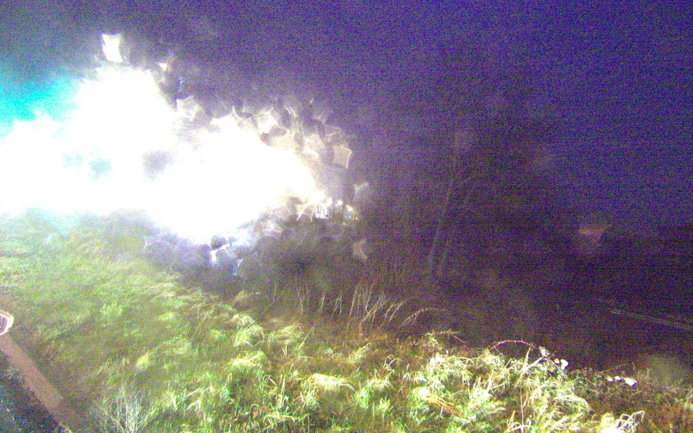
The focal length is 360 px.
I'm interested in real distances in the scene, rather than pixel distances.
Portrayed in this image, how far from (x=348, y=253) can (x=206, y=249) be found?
1433 cm

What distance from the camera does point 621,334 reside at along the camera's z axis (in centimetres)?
2313

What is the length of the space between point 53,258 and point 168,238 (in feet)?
44.3

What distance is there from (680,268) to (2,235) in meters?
90.1

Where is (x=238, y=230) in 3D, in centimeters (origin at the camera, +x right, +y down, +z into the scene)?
(-1011, 39, 3277)

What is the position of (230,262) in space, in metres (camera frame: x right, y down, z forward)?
(-7.27, 2.16, 21.96)

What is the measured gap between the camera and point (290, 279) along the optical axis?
25.8m

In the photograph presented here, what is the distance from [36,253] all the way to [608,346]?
27.4 meters

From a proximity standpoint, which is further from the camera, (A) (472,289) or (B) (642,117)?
(A) (472,289)

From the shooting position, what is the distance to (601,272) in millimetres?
67333

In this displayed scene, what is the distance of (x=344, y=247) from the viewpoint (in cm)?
3400

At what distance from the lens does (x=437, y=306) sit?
2169 cm

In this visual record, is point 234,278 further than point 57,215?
Yes

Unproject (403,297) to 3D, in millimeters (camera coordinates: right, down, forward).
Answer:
(3663, 4540, 23408)

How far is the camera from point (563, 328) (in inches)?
862

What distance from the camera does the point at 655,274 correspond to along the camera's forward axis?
65.3 metres

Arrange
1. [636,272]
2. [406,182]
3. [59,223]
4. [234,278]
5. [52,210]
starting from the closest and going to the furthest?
[59,223], [52,210], [234,278], [406,182], [636,272]

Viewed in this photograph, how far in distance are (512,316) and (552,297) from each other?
1721cm

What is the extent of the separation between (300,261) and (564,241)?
23.6m

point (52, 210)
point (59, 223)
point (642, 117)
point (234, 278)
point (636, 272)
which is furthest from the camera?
point (636, 272)

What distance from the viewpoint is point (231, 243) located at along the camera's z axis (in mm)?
26399

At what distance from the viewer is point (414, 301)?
22.5 metres

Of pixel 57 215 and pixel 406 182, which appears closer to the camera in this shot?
pixel 57 215
